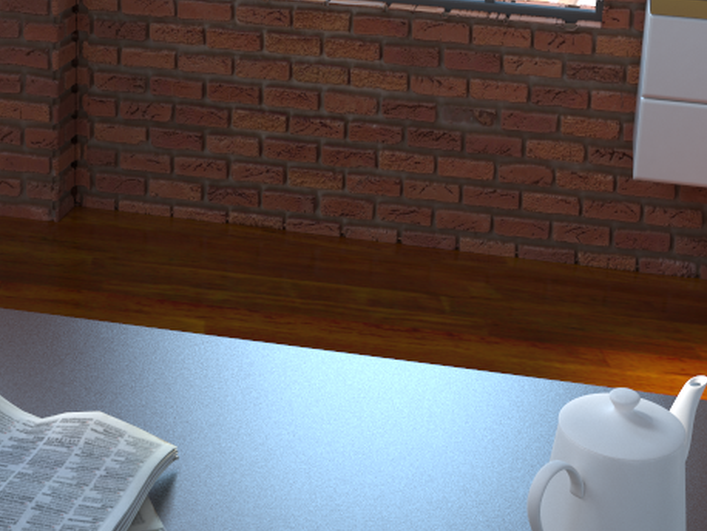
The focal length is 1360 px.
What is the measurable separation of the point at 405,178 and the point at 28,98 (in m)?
1.10

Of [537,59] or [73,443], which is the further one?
[537,59]

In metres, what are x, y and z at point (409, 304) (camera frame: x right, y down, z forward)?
(0.15, 0.10, 3.62)

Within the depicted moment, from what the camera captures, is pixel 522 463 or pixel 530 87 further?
pixel 530 87

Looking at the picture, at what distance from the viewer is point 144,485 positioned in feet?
3.68

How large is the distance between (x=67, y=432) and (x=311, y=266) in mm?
2644

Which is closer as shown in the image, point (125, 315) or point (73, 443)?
point (73, 443)

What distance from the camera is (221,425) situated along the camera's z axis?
1274mm

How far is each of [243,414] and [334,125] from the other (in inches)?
104

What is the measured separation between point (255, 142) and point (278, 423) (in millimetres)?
2726

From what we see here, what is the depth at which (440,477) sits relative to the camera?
1212mm

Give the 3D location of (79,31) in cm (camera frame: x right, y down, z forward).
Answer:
(-80, -68, 394)

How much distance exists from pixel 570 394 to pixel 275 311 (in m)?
2.24

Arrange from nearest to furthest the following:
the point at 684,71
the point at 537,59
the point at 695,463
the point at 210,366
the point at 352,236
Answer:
the point at 695,463
the point at 210,366
the point at 684,71
the point at 537,59
the point at 352,236

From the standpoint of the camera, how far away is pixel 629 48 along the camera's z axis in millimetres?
3634

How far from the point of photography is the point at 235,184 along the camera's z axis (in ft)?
13.2

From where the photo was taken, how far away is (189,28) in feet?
12.7

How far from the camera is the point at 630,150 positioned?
12.3 feet

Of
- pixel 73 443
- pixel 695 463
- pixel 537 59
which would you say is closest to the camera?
pixel 73 443

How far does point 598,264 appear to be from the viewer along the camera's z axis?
12.8 feet

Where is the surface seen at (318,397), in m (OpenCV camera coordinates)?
(-0.03, 0.12, 1.33)

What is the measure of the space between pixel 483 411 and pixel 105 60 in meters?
2.86

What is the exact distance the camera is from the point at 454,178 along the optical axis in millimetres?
3892
